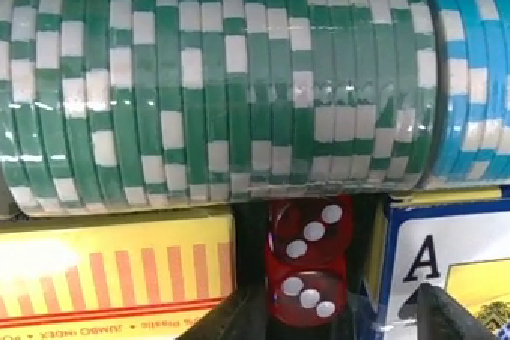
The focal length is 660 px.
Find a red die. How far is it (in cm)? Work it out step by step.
Position in the image: (309, 221)
Edges: (270, 231), (351, 231)
Apparent span = 351 - 270 = 81 px
Physical span ~ 1.8 cm
Distance = focal length * physical span / apparent span = 660 * 1.8 / 81 = 14.7 cm
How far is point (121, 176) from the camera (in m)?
0.100
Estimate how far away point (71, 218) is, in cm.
12.7
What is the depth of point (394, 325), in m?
0.160
